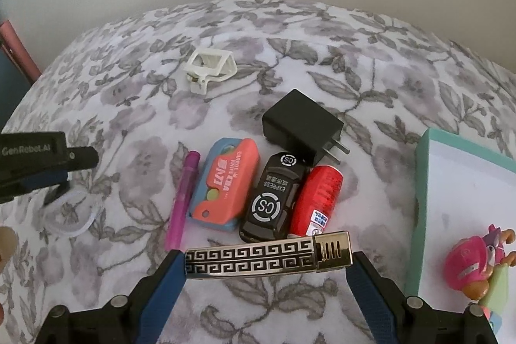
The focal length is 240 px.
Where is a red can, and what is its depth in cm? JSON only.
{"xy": [314, 207], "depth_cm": 14.9}
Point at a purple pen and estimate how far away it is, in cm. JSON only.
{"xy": [189, 166], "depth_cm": 18.1}
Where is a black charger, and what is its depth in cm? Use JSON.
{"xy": [297, 124], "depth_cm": 17.1}
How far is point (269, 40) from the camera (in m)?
0.245
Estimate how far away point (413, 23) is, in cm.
29.1
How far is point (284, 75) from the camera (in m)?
0.233
